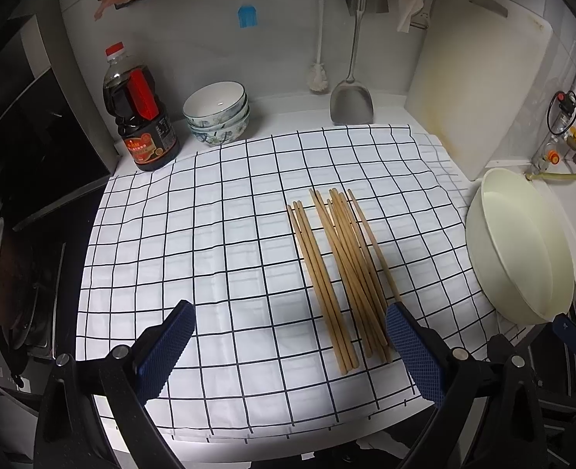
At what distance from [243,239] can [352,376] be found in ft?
0.73

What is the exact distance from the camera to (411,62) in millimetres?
398

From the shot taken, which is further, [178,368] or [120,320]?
[120,320]

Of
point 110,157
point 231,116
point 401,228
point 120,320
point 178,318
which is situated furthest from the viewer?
point 110,157

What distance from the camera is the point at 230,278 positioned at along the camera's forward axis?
0.29 meters

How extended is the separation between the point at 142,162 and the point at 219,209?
203 mm

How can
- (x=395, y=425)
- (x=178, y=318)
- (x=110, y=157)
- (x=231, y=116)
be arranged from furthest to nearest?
(x=110, y=157)
(x=231, y=116)
(x=395, y=425)
(x=178, y=318)

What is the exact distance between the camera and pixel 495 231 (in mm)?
289

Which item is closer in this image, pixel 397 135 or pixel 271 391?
pixel 271 391

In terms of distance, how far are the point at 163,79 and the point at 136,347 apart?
0.48 meters

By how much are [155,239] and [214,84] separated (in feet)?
0.99

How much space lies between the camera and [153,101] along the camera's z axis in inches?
11.96

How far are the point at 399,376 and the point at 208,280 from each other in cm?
26.6

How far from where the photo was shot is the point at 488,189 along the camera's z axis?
1.053 feet

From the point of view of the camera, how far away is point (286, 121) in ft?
1.52

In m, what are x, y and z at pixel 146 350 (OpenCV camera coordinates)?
(-0.051, 0.041, 0.067)

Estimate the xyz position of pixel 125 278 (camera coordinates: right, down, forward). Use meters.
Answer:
(-0.239, 0.065, 0.287)

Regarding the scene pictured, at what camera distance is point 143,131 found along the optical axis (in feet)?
1.07

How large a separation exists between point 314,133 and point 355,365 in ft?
1.22

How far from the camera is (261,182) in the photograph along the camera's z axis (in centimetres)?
37.1

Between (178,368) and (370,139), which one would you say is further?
(370,139)

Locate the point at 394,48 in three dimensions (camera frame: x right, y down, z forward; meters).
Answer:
(0.233, -0.410, 0.367)

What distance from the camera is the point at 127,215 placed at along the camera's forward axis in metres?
0.34
